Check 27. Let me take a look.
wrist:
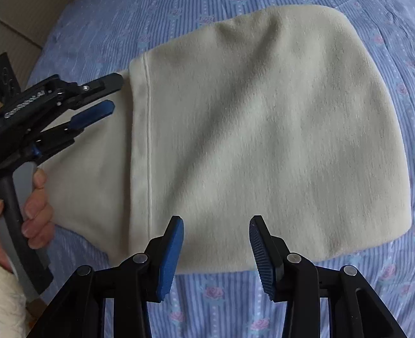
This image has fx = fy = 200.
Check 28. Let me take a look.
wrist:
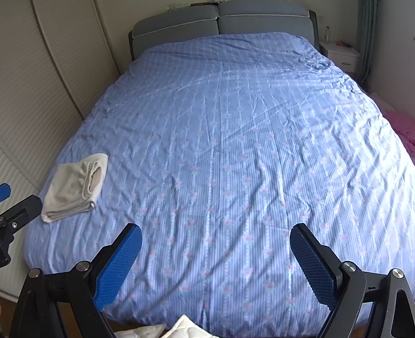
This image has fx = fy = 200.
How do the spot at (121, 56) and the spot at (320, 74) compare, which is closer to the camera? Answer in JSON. {"estimate": "spot at (320, 74)"}
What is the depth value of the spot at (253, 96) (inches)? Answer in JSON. {"estimate_in": 30.0}
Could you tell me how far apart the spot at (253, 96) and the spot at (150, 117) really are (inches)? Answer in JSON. {"estimate_in": 17.3}
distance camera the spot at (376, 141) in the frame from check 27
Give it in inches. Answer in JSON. {"estimate_in": 5.3}
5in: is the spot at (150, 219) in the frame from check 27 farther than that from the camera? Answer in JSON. {"estimate": true}
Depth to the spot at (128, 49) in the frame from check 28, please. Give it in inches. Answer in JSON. {"estimate_in": 72.2}
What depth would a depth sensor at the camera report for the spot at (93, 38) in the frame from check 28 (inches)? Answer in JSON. {"estimate_in": 57.4}
